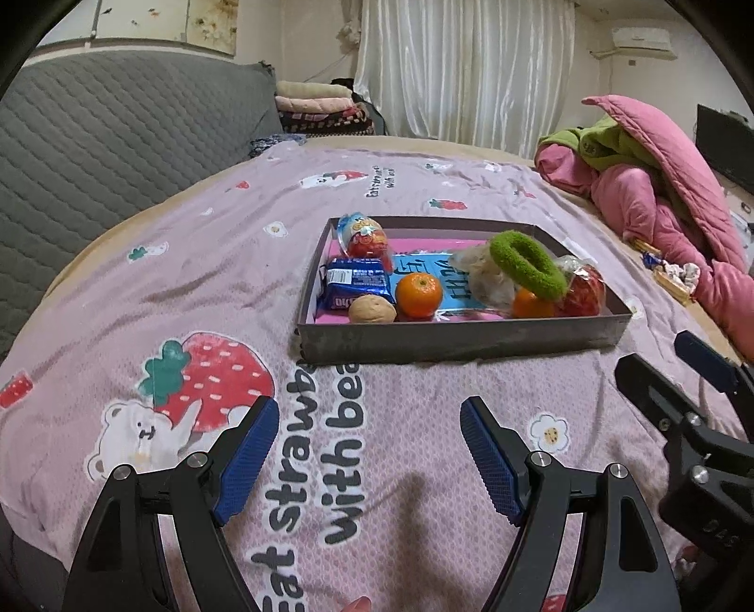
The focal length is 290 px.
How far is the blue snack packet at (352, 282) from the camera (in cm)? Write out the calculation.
Real size: about 5.3 cm
Endpoints: (325, 284), (388, 281)
Apparent size = sqrt((388 - 325)^2 + (284 - 281)^2) = 63 px
Distance = focal length * real size / apparent size = 290 * 5.3 / 63 = 24.4 cm
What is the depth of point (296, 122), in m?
1.532
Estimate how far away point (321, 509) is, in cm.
12.6
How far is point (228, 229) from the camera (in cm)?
38.0
